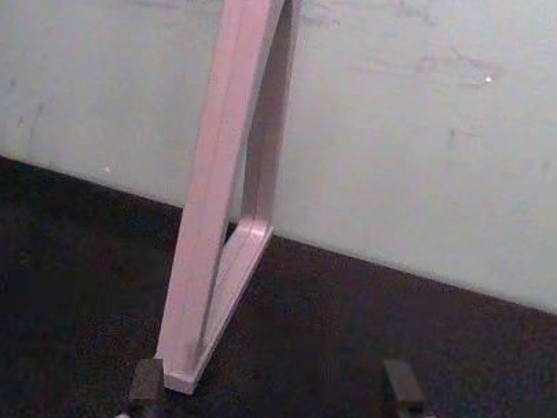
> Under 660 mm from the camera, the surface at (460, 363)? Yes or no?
Yes
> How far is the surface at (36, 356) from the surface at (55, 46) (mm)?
246
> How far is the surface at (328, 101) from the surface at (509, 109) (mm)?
116
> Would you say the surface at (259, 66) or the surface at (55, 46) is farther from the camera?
surface at (55, 46)
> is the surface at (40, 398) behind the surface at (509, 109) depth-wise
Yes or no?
No
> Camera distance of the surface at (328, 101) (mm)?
376
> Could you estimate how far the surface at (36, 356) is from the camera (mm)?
286
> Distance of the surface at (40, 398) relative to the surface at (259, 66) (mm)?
195
